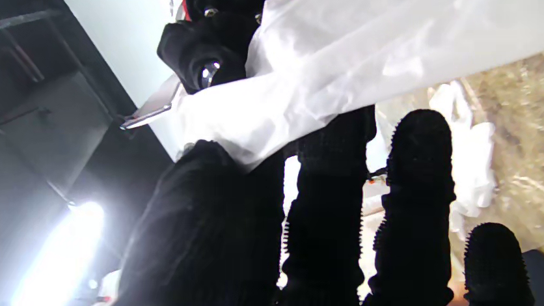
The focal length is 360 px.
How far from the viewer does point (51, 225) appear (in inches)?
107.52

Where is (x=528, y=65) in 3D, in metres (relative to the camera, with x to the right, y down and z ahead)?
(0.208, -0.071, 0.283)

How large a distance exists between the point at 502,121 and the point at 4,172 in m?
3.203

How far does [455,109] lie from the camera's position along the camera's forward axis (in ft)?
1.445

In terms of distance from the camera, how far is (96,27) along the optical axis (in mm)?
3602

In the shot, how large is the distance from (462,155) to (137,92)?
3.647 m

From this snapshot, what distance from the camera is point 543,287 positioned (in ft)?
1.057

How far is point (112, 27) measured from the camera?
3.566 m

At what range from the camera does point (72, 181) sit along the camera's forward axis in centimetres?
306.7

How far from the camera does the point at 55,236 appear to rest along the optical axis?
262.9 centimetres

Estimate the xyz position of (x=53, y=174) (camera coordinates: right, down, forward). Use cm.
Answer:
(-177.1, 18.7, 298.1)

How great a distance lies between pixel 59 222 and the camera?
2795 millimetres

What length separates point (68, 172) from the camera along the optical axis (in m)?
3.083

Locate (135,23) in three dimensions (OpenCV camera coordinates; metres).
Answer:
(-1.262, -1.195, 3.514)
